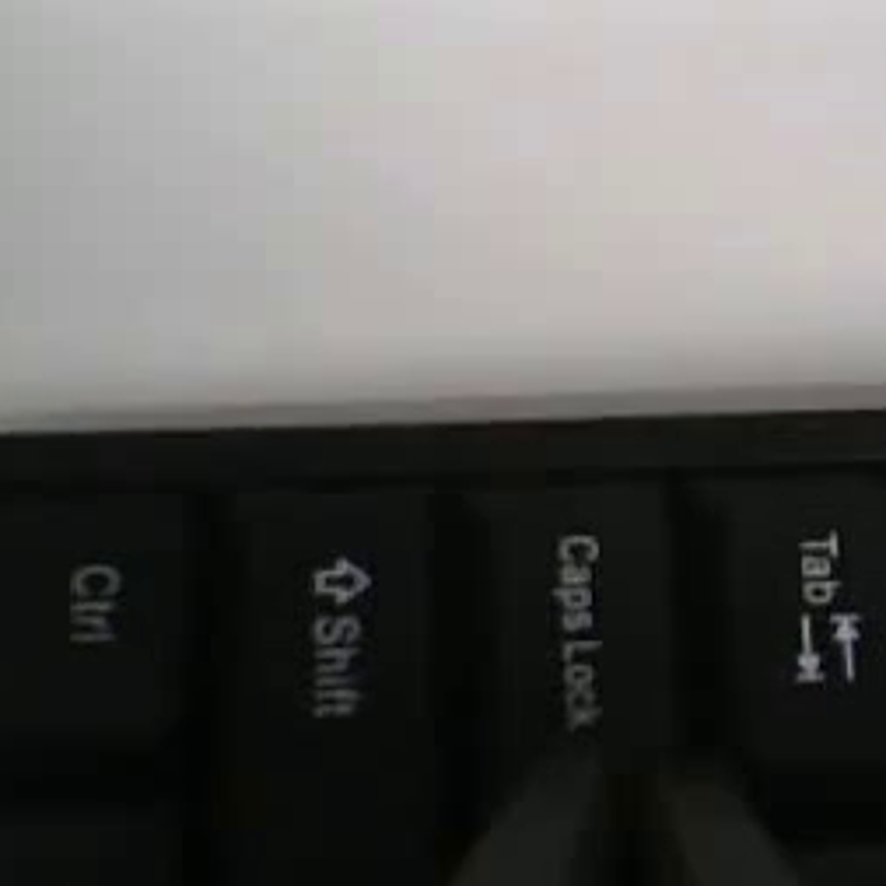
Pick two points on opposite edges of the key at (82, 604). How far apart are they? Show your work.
Physical size: about 2.0 cm
Edge pixels: (82, 499), (82, 754)
Size in the image = 754 - 499 = 255 px
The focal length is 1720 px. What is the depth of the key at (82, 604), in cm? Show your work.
Depth = focal length * physical size / size in the image = 1720 * 2.0 / 255 = 13.5 cm
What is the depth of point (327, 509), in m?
0.136
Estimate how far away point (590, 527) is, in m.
0.136
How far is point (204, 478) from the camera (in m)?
0.139
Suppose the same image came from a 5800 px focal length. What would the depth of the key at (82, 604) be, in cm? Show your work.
Depth = focal length * physical size / size in the image = 5800 * 2.0 / 255 = 45.5 cm
